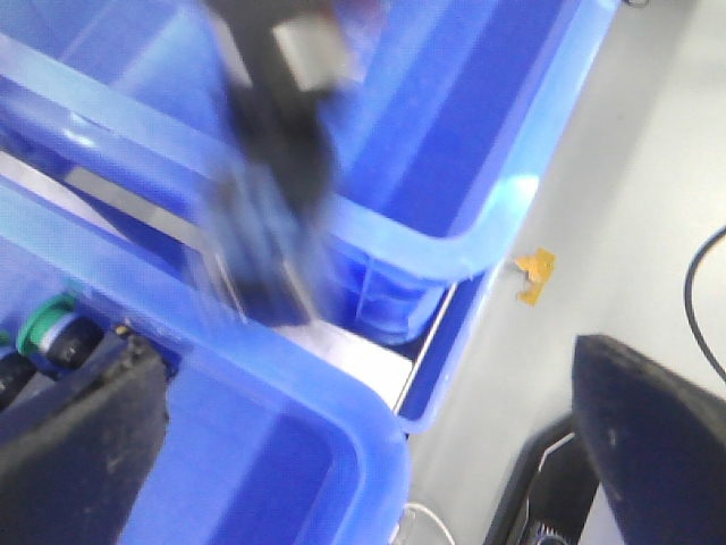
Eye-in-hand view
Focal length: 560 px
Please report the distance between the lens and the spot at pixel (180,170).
22.0 centimetres
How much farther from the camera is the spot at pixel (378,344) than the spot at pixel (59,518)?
26.4 centimetres
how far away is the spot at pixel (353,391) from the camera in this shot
18.2 centimetres
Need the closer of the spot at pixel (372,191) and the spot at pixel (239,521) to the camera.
The spot at pixel (239,521)
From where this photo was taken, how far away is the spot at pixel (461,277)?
19.8 centimetres
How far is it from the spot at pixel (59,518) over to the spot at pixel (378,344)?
26.9 centimetres
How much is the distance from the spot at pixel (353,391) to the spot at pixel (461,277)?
5.5 centimetres
